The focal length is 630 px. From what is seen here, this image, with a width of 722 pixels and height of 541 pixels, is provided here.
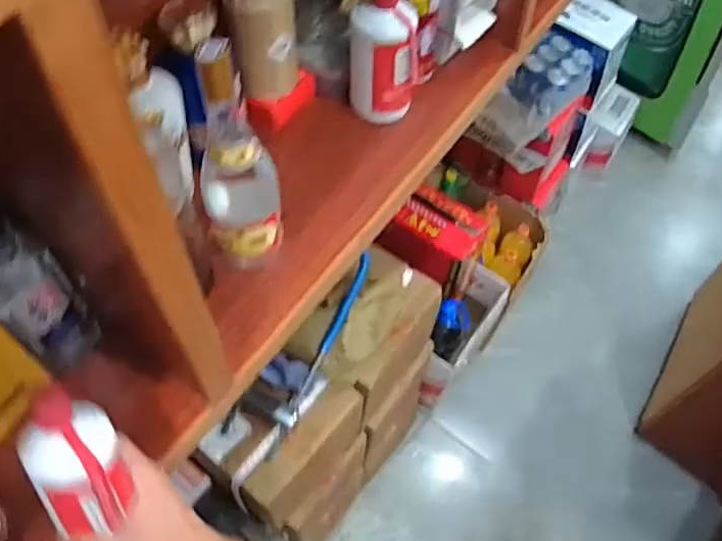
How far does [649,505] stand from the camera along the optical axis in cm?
148.8

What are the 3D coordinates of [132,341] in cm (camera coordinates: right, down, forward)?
(-23.2, 7.1, 61.1)

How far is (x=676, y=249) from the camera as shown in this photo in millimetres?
1941

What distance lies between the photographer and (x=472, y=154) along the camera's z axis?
167.0 centimetres

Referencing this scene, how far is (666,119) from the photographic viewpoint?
2121 millimetres

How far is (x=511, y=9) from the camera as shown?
0.808m

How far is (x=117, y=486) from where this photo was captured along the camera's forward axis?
0.424 m

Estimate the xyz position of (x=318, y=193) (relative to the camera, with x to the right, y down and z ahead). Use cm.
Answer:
(-4.8, -8.9, 72.4)

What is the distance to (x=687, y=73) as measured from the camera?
1.938 m

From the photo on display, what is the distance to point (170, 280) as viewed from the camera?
1.274 ft

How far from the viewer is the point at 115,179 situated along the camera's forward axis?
0.296 meters

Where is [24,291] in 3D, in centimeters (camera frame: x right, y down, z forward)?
(-27.9, 1.2, 47.4)
